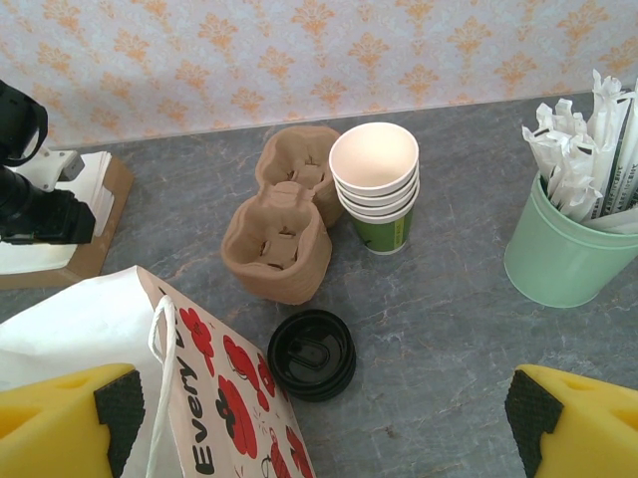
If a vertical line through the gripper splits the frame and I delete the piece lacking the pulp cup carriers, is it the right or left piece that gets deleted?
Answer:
right
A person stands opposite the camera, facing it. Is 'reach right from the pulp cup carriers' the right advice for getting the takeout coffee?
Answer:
no
